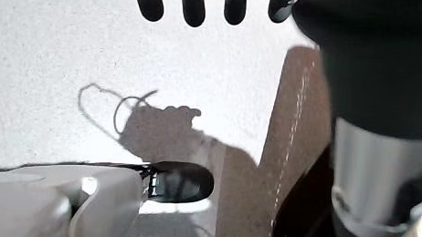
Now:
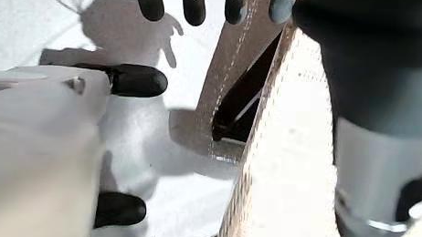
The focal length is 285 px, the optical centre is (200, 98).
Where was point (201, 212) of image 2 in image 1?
out of view
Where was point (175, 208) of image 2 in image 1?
out of view
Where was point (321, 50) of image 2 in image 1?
on the gripper
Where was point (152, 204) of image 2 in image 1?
out of view
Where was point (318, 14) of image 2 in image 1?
on the gripper
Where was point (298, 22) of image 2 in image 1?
on the gripper
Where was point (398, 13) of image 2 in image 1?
on the gripper
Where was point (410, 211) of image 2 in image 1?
on the gripper
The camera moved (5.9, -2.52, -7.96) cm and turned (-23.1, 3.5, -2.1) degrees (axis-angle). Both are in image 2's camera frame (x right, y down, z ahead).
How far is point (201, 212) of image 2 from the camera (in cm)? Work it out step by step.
Match in image 1: out of view, so can't triangulate
Estimated depth ≈ 77.1 cm
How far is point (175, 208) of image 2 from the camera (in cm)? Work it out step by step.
Match in image 1: out of view, so can't triangulate
Estimated depth ≈ 74.6 cm
